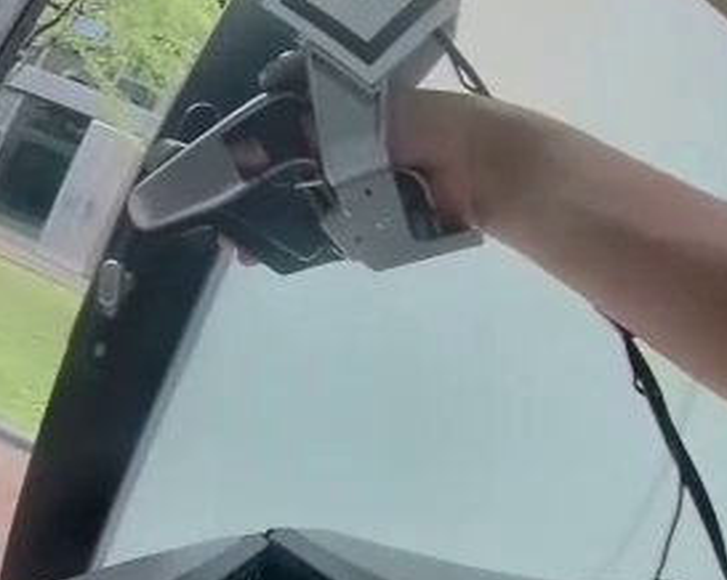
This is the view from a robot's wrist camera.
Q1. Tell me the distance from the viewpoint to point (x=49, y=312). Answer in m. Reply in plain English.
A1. Roughly 3.00 m from the viewpoint.

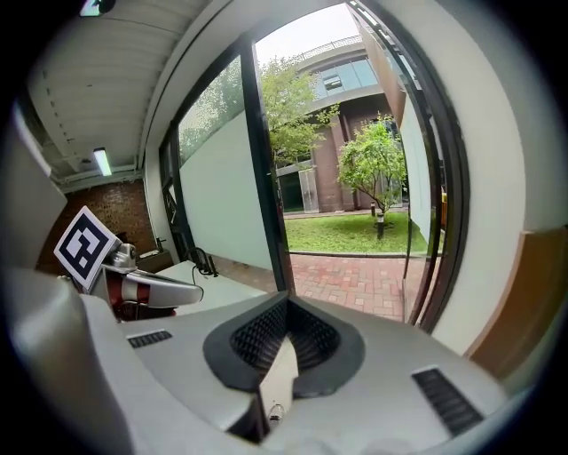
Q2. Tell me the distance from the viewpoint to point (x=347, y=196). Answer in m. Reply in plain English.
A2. Roughly 6.35 m from the viewpoint.

